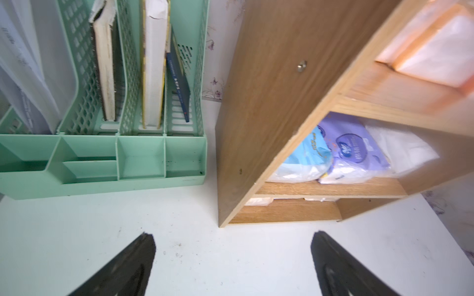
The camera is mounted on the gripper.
If a tag for the gripper must sit beside it facing away from the purple-and-white pack near (359, 162), should it go on the gripper's right or left side?
Options: right | left
Answer: left
Which way should the purple-and-white pack near (359, 162) slide to reach the nearer side edge of the photo, left or right?
Options: left | right
Answer: right
